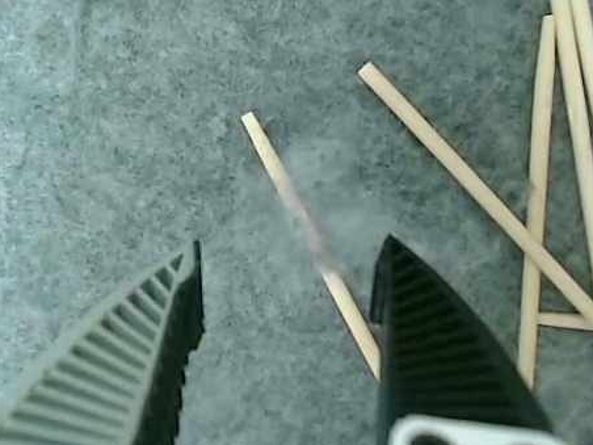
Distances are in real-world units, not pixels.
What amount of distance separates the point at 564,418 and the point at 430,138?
0.11 meters

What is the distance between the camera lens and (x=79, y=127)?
18.0 centimetres

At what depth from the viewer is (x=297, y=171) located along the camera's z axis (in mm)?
189

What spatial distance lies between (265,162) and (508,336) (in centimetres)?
10.2

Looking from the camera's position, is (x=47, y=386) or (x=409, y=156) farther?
(x=409, y=156)

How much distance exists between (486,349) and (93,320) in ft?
0.22

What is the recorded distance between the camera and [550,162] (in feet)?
0.64

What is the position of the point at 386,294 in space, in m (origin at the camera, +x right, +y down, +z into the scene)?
(0.018, 0.015, 0.122)

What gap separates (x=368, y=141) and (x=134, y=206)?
7.8cm

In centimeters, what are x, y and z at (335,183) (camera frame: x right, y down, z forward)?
(1.2, -1.3, 19.1)

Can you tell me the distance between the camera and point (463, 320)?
0.11 metres

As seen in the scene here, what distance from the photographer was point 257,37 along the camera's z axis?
0.590 feet

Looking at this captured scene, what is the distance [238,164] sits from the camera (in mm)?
187

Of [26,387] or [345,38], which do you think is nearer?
[26,387]

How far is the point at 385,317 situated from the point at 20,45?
0.14 m

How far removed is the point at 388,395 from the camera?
0.09m

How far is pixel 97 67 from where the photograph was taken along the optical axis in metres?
0.18

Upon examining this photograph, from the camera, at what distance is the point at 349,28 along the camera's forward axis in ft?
0.60

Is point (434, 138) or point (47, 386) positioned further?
point (434, 138)

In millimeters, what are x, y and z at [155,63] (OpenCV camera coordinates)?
(-43, -49, 179)

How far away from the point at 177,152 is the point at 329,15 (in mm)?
64
